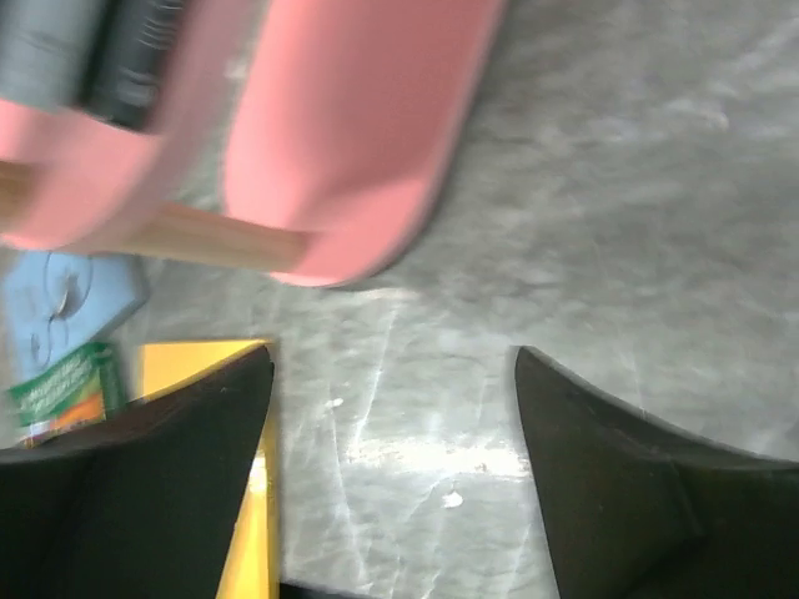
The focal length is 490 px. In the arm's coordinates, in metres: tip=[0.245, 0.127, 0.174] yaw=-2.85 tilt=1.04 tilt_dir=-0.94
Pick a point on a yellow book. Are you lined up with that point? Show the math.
Yellow book: pixel (206, 360)
Spot straight below the gripper: (537, 345)
Offset right in the image ≈ -0.266 m
Offset up in the image ≈ -0.015 m
Image right, in the arm's axes = (cos(yaw), sin(yaw)) = (cos(-2.85), sin(-2.85)) = (-0.958, -0.287)
Image up, in the arm's axes = (-sin(yaw), cos(yaw)) = (0.287, -0.958)
Move = offset right × image right + offset up × image up = -0.266 × (-0.958, -0.287) + (-0.015) × (0.287, -0.958) = (0.251, 0.091) m
Goal = tip + move = (0.245, 0.127) + (0.251, 0.091) = (0.496, 0.218) m
Distance to move = √(0.251² + 0.091²) = 0.267 m
Lined up (within 0.02 m)? 0.267 ≥ 0.02, so no
